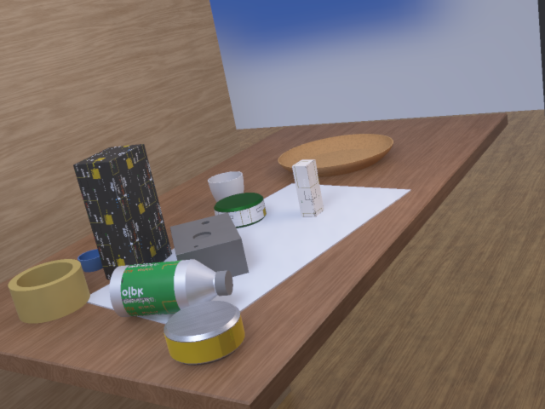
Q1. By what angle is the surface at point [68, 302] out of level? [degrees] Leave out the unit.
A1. 90

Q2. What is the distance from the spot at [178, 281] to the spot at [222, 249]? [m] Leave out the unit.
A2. 0.11

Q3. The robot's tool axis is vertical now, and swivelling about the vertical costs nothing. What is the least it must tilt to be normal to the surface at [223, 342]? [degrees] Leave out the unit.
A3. 90

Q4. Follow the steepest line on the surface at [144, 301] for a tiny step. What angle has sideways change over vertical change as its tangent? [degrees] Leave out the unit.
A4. 1

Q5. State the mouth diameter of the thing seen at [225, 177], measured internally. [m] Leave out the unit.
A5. 0.06

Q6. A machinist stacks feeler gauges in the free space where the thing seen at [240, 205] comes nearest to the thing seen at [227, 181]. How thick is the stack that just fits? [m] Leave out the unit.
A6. 0.03

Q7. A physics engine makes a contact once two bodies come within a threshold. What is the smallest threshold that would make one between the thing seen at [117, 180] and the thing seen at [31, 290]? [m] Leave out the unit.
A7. 0.04

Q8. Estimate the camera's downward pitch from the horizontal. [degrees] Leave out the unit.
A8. 18

